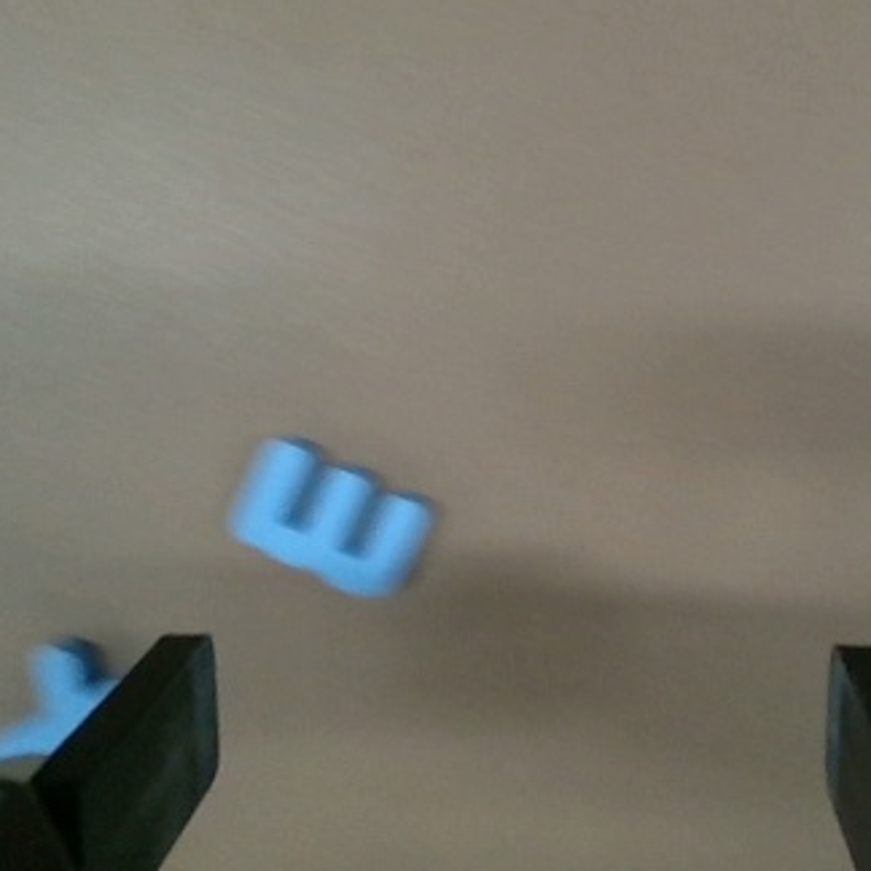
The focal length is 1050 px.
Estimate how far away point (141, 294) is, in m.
0.233
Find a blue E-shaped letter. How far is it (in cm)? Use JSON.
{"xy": [332, 517], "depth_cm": 22.6}
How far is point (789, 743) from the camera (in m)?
0.231
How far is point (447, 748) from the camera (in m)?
0.232
